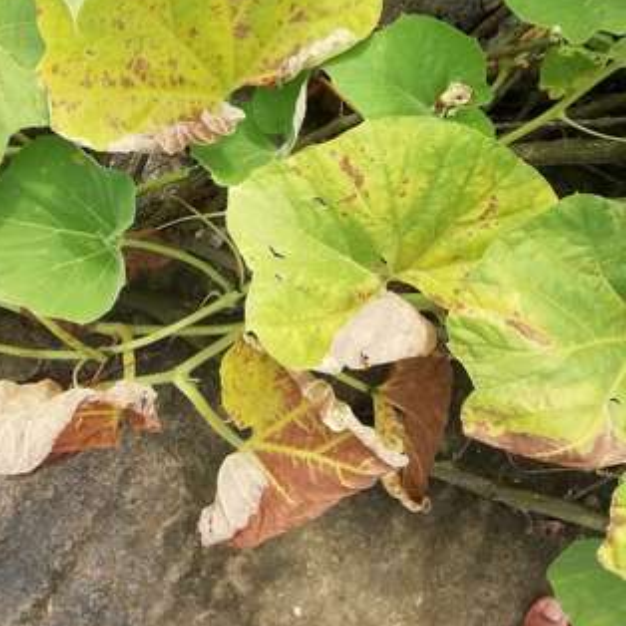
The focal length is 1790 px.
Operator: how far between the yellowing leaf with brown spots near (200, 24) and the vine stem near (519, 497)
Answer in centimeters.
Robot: I get 44.9 cm.
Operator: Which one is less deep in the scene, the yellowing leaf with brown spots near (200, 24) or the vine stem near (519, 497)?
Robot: Going with the yellowing leaf with brown spots.
